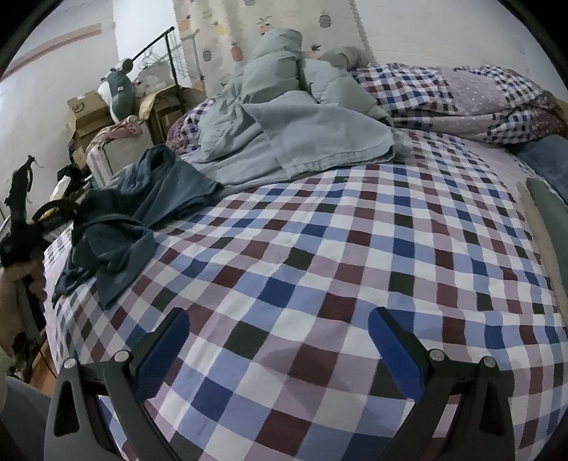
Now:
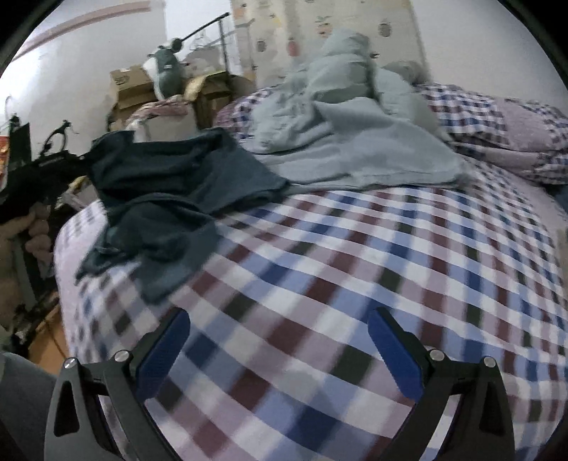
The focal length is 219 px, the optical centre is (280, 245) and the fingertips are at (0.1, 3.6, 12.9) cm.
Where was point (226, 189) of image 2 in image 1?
[166, 201]
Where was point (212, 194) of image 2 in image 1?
[153, 207]
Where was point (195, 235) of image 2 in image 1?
[136, 246]
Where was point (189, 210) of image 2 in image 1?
[132, 225]
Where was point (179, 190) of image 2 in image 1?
[126, 209]
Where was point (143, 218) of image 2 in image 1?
[96, 238]
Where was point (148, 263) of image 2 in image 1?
[103, 276]
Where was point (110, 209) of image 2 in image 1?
[73, 235]
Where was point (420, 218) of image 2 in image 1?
[346, 196]
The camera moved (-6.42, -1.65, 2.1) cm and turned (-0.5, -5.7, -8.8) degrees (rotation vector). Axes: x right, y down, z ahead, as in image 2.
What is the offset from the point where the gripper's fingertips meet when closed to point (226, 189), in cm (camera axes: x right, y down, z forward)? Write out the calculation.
In image 1: (166, 201)
Lens distortion: too large to triangulate
Estimated depth ≈ 32.8 cm
Right of the camera ≈ -8.4 cm
Down from the camera ≈ -8.9 cm
From the fingertips = (right, down, depth) - fingertips = (-8.4, -8.9, 32.8) - (0.1, 3.6, 12.9) = (-8.5, -12.5, 19.9) cm
Between the fingers? no
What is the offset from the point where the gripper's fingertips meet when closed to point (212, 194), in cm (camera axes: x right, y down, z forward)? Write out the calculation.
In image 1: (153, 207)
Lens distortion: too large to triangulate
Estimated depth ≈ 31.7 cm
Right of the camera ≈ -10.3 cm
Down from the camera ≈ -7.9 cm
From the fingertips = (right, down, depth) - fingertips = (-10.3, -7.9, 31.7) - (0.1, 3.6, 12.9) = (-10.4, -11.5, 18.8) cm
Between the fingers? no
